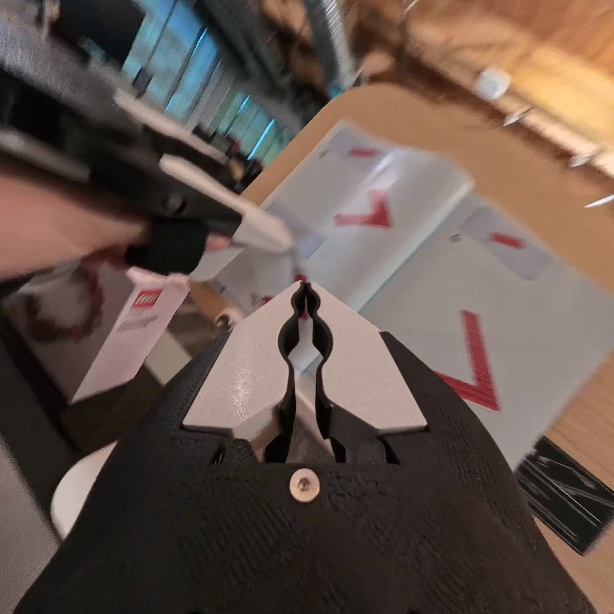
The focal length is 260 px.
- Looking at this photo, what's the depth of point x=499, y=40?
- It's about 236.4 cm away.
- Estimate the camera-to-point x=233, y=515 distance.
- Estimated at 4.6 cm.
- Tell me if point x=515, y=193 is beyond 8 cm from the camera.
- Yes.
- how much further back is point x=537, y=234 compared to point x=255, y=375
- Close to 8.9 cm.
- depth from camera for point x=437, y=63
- About 319.5 cm.
